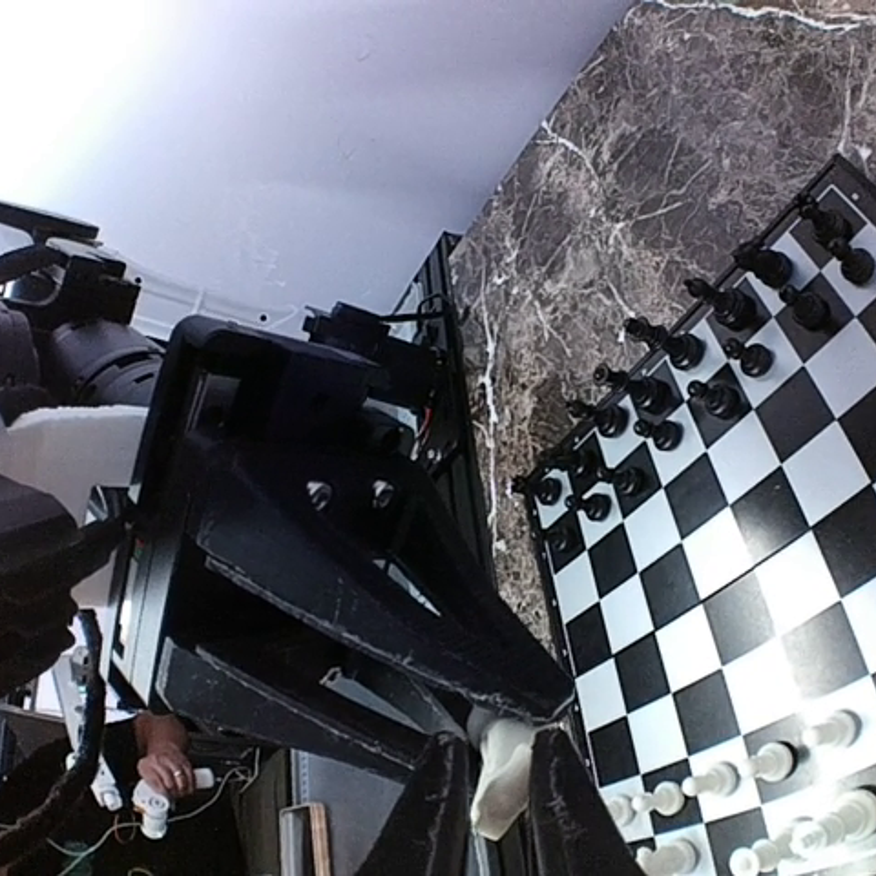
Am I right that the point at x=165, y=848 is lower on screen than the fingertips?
yes
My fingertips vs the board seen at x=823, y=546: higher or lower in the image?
lower
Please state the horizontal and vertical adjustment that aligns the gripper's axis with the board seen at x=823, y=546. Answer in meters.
right 0.127 / down 0.045
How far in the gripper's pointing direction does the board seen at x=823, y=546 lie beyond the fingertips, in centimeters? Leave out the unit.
11.9
